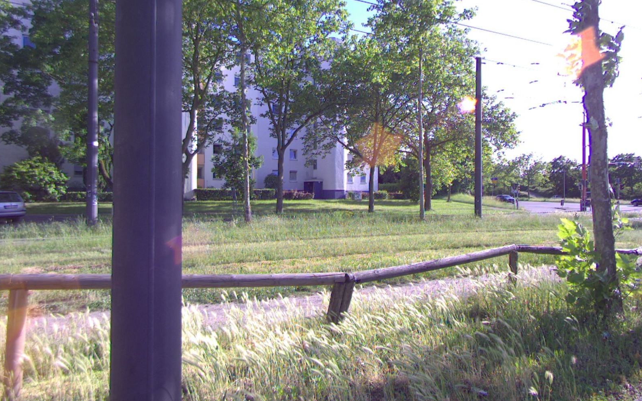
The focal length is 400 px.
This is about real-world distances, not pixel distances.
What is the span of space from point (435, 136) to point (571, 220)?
32957 millimetres

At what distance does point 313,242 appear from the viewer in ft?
30.8

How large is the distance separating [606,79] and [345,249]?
5.80 meters

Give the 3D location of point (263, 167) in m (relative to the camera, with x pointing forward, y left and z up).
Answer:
(50.20, 7.28, 4.06)

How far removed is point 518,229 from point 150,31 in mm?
16239

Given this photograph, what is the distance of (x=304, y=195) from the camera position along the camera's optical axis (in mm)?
47947

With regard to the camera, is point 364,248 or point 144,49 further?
point 364,248

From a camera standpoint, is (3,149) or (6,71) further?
(3,149)

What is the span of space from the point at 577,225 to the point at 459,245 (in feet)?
18.6

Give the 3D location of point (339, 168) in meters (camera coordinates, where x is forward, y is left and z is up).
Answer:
(52.36, -2.40, 4.02)

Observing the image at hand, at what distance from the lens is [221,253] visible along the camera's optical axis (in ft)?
27.2

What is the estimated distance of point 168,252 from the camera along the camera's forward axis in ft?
25.5

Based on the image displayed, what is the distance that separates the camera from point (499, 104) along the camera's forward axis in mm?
32408

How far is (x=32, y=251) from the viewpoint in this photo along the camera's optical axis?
820cm

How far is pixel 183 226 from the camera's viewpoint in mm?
13451

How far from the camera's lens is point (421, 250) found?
899cm

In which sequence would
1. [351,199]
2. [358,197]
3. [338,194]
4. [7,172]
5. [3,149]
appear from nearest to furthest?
[7,172], [3,149], [351,199], [358,197], [338,194]

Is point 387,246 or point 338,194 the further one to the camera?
point 338,194

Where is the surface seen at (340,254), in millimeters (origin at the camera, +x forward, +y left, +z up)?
(8335, -389, -1083)

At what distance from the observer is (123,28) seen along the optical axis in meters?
1.76

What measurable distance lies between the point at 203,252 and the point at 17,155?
3692 cm

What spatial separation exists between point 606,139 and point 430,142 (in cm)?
3234

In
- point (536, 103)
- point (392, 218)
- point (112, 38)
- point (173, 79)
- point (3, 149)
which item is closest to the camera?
point (112, 38)
